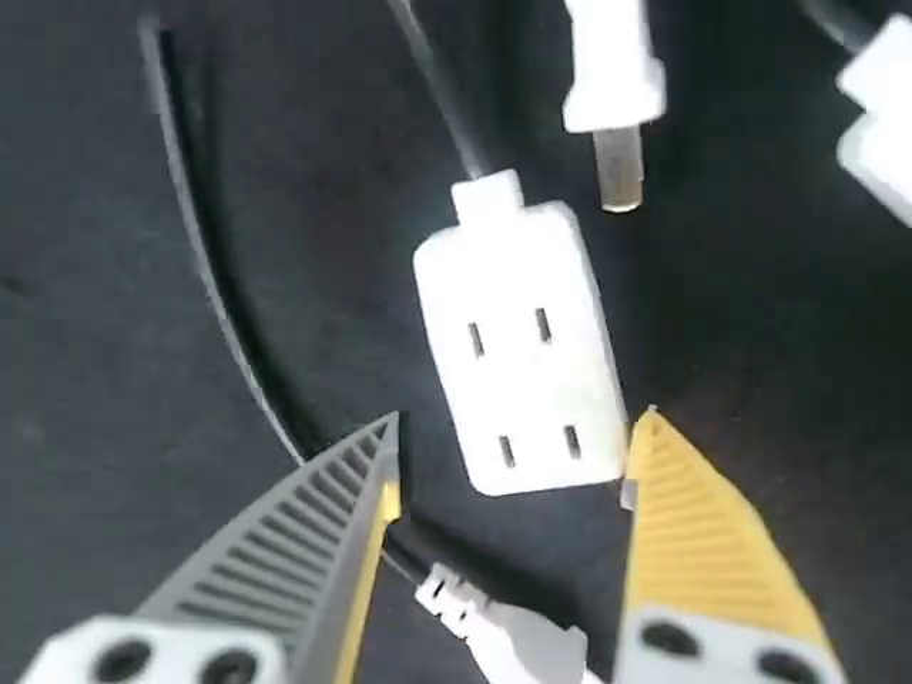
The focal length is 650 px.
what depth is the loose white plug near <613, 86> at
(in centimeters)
The distance between the lens and the loose white plug near <613, 86> is 9.5 cm.
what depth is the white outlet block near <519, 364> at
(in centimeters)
The distance between the lens and the white outlet block near <519, 364> is 11.2 cm.
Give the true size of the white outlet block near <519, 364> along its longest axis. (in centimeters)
From one end to the other, the white outlet block near <519, 364> is roughly 5.6 cm.
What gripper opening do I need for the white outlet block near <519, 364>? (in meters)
The breadth of the white outlet block near <519, 364> is about 0.030 m.
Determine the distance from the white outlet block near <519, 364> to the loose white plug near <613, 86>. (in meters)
In the real scene, the white outlet block near <519, 364> and the loose white plug near <613, 86> are separated by 0.046 m, point to point.
